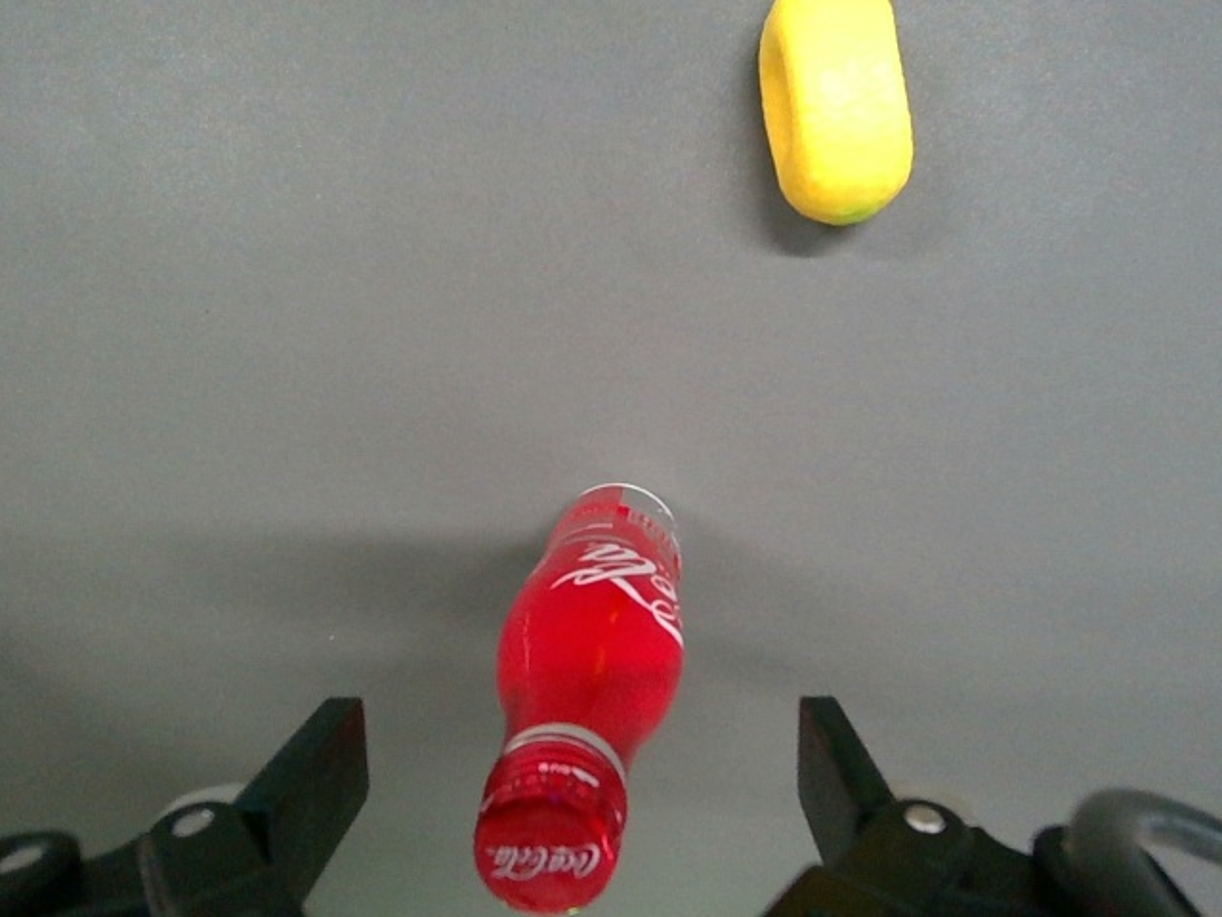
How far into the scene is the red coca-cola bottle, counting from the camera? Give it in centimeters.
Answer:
Approximately 16.9 cm
